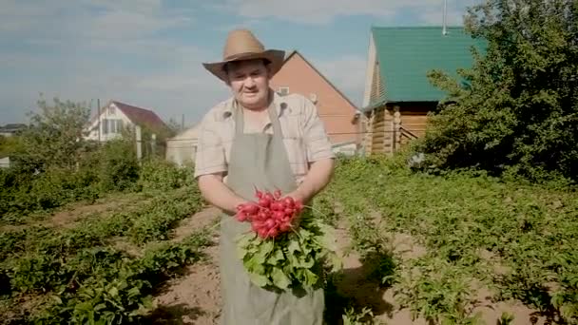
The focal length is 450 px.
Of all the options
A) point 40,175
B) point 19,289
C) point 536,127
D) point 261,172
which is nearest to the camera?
point 261,172

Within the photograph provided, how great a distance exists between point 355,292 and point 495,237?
2.31 meters

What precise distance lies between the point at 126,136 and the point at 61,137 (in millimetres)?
5903

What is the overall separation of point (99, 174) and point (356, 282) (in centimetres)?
1454

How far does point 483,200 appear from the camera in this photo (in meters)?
8.20

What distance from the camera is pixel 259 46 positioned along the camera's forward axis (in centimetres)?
248

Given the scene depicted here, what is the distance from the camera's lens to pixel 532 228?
6500mm

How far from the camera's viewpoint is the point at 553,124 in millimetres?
11305

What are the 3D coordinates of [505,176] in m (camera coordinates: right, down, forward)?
(5.81, 0.37, 12.07)

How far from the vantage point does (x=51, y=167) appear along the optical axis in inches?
906

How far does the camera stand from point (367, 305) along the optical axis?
425 cm

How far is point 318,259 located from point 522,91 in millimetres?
11378

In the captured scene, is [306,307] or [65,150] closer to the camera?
[306,307]

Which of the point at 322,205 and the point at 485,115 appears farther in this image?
the point at 485,115

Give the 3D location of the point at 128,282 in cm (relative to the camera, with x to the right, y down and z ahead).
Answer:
(-152, 114, 427)

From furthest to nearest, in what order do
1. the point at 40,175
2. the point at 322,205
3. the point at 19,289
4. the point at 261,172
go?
the point at 40,175
the point at 322,205
the point at 19,289
the point at 261,172

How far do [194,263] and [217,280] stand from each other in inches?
29.9

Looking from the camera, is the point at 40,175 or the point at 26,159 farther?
the point at 26,159

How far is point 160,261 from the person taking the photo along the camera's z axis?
5.53 m

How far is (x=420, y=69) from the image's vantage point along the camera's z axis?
18.2m

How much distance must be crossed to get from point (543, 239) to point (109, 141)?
646 inches

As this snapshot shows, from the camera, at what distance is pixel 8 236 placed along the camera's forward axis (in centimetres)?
796

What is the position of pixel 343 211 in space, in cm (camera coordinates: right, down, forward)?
(107, 96, 879)
